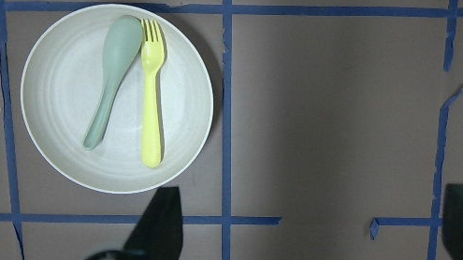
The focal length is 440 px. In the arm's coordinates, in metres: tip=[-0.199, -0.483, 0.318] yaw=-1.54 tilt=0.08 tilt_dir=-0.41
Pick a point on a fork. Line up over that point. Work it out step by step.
Fork: at (152, 48)
Spot straight below the gripper: (287, 87)
Error right in the image ≈ -0.139 m
Error up in the image ≈ 0.046 m
Image right, in the arm's axes = (cos(yaw), sin(yaw)) = (cos(-1.54), sin(-1.54)) = (0.031, -1.000)
Image up, in the arm's axes = (-sin(yaw), cos(yaw)) = (1.000, 0.031)
Move = error right × image right + error up × image up = -0.139 × (0.031, -1.000) + 0.046 × (1.000, 0.031) = (0.042, 0.140) m
Target = tip + move = (-0.199, -0.483) + (0.042, 0.140) = (-0.157, -0.343) m
Distance to move = √(0.042² + 0.140²) = 0.146 m
Already lined up (within 0.02 m)? 0.146 ≥ 0.02, so no
